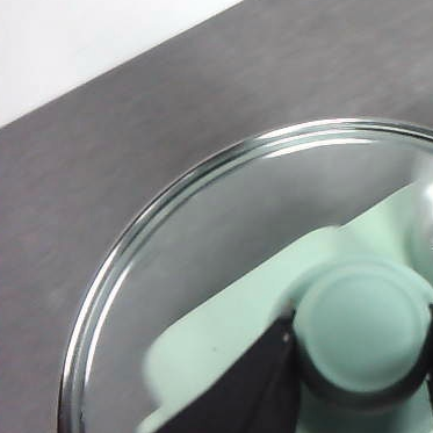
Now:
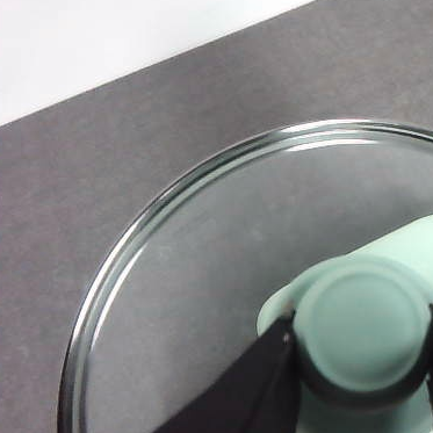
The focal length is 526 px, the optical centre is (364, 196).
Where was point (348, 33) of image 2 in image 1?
[234, 54]
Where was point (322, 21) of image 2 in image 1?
[206, 45]
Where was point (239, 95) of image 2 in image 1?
[125, 132]
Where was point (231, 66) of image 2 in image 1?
[115, 103]
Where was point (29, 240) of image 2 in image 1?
out of view
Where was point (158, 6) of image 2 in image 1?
[23, 52]
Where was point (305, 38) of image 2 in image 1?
[190, 65]
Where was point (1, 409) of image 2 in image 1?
out of view
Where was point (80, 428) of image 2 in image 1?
moved
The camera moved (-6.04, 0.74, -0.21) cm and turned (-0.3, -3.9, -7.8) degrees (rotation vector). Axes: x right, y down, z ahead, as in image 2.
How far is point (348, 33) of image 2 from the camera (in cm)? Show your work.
Match in image 1: (234, 54)
Lens distortion: small
Without the rotation = (234, 54) rotated by (0.3, 3.9, 7.8) degrees = (291, 39)
Disparity in x = 291 - 348 = -57 px
Pixels from centre = 291 - 364 = -73 px
Depth = (focal length * move right - pixels from centre * move ahead) / disparity = (526 * (-6.04) - (-73) * (-0.21)) / (-57) = (-3177.04 - 15.33) / (-57) = -3192.37 / (-57) = 56.0 cm
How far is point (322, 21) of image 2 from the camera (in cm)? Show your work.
Match in image 1: (206, 45)
Lens distortion: small
Without the rotation = (206, 45) rotated by (0.3, 3.9, 7.8) degrees = (266, 27)
Disparity in x = 266 - 322 = -56 px
Pixels from centre = 266 - 364 = -98 px
Depth = (focal length * move right - pixels from centre * move ahead) / disparity = (526 * (-6.04) - (-98) * (-0.21)) / (-56) = (-3177.04 - 20.58) / (-56) = -3197.62 / (-56) = 57.1 cm
